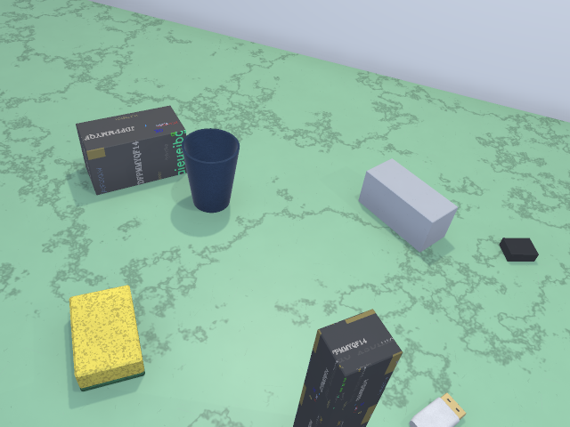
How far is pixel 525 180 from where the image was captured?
76.3 cm

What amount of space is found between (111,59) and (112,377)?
622 millimetres

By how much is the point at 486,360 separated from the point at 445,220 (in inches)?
6.76

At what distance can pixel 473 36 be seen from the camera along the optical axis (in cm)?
85.2

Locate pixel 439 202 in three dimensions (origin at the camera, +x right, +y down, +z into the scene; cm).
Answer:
(19.0, -1.4, 62.5)

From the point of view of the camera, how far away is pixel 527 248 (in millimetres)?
640

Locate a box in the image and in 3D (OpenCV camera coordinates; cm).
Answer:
(407, 204), at (15.0, -1.1, 62.0)

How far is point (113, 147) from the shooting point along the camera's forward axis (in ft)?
2.029

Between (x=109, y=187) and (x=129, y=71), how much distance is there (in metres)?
0.307

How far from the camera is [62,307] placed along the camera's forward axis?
534 mm

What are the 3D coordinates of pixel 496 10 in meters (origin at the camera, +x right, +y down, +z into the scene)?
(0.339, -0.326, 0.814)

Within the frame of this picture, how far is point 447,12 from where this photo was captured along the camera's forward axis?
33.10 inches

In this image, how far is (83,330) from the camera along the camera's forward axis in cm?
48.3

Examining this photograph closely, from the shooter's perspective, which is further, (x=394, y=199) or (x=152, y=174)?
(x=152, y=174)

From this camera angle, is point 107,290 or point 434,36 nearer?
point 107,290

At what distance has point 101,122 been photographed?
2.125 ft

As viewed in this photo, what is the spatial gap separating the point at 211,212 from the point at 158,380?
0.762ft

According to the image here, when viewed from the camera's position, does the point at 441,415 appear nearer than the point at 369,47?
Yes
